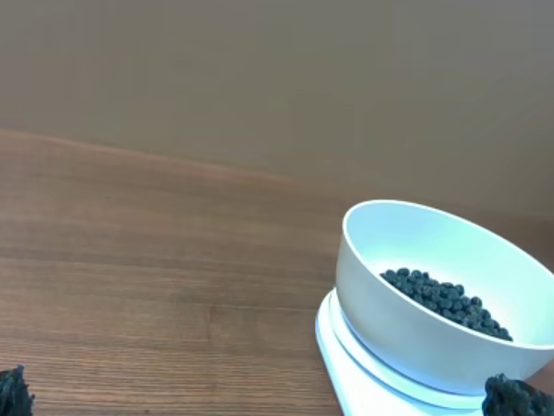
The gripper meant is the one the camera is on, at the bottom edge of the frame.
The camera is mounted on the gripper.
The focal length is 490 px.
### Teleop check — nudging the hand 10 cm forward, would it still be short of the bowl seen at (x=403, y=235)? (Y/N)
Y

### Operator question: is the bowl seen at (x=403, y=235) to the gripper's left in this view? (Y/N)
N

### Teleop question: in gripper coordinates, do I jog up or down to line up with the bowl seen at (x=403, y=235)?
down

